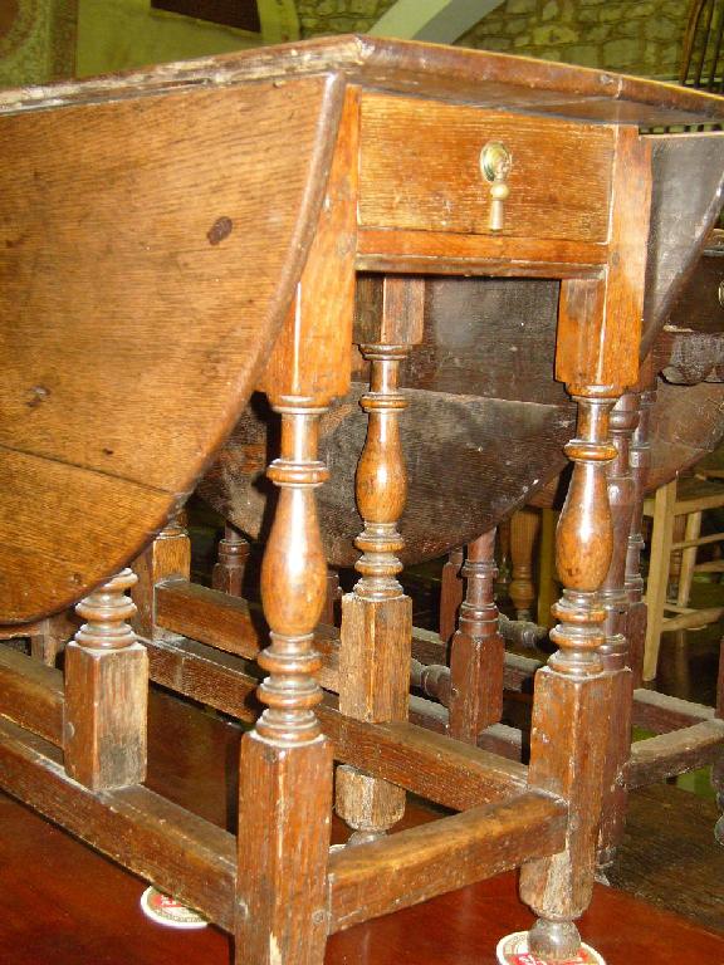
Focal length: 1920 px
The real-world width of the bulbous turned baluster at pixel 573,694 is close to 6 centimeters.
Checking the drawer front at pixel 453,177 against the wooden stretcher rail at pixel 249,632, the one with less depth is the drawer front.
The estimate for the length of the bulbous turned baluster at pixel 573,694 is 49 centimeters.
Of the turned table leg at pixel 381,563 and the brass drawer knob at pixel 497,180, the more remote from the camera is the turned table leg.
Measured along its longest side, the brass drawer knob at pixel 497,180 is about 7 centimeters.
